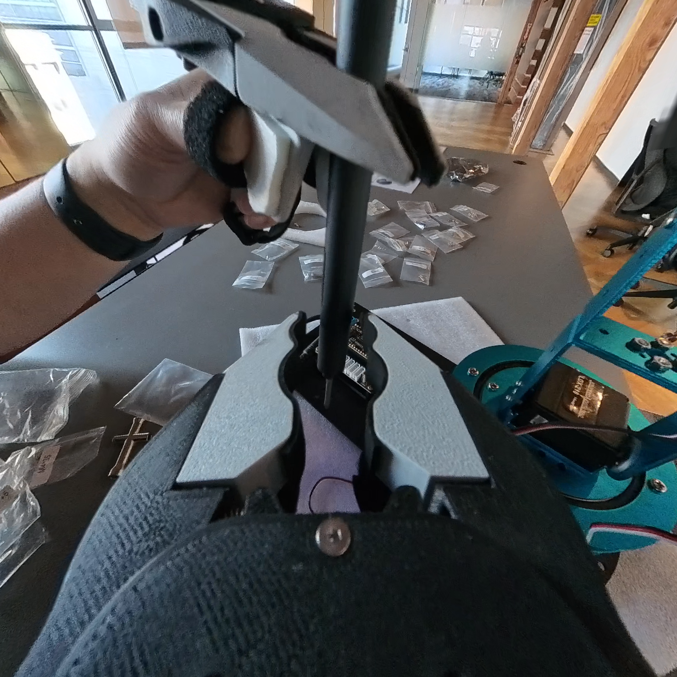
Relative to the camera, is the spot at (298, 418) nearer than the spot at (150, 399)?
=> Yep
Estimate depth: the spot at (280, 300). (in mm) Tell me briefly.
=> That's 354 millimetres.
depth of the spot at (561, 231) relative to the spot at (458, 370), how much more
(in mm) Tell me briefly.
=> Close to 330 millimetres.
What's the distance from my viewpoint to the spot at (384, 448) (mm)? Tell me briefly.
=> Roughly 70 millimetres from the viewpoint.
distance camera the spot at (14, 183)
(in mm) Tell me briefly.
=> I'd estimate 1991 millimetres.
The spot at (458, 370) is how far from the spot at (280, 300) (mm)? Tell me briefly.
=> Around 234 millimetres.
